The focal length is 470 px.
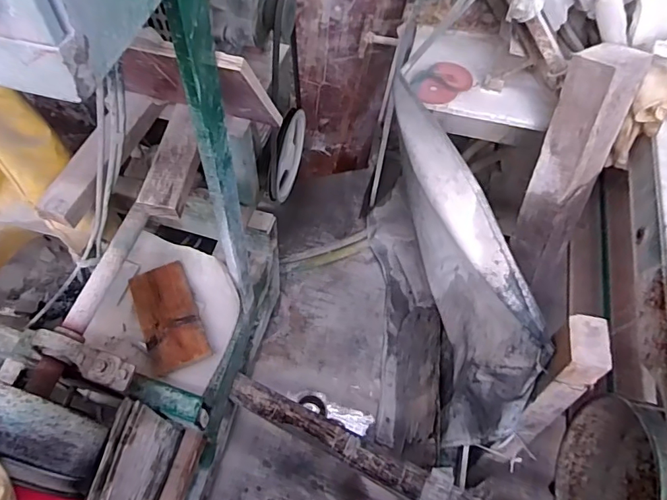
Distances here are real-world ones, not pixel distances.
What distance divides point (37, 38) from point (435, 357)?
1.078m

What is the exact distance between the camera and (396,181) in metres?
1.511

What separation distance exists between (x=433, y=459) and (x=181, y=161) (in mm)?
842

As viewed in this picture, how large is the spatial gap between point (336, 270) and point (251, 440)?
563mm

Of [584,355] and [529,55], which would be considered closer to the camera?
[584,355]

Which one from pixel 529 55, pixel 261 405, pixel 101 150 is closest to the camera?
pixel 101 150

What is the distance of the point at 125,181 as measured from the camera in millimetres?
966

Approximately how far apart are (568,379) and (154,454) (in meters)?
0.684

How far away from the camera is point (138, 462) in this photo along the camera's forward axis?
2.426ft

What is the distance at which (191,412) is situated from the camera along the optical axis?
2.637ft

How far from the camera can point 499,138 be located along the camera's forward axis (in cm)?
108.7

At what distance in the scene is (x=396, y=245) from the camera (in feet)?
4.752

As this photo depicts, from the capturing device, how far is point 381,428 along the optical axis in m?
1.265

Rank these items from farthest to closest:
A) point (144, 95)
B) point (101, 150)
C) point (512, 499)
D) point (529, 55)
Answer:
point (512, 499)
point (529, 55)
point (144, 95)
point (101, 150)

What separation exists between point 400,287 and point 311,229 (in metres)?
0.345

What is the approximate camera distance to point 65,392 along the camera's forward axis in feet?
2.863

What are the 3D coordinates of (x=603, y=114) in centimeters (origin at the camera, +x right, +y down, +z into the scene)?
(42.3, -21.5, 80.3)

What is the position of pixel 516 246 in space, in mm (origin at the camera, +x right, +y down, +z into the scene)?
(381, -7, 1045)

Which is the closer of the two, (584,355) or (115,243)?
(584,355)

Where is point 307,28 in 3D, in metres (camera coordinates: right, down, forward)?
(-0.066, -0.533, 1.133)

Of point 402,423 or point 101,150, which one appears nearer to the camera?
point 101,150

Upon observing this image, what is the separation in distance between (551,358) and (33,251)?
1.337 metres

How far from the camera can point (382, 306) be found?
144.4 cm
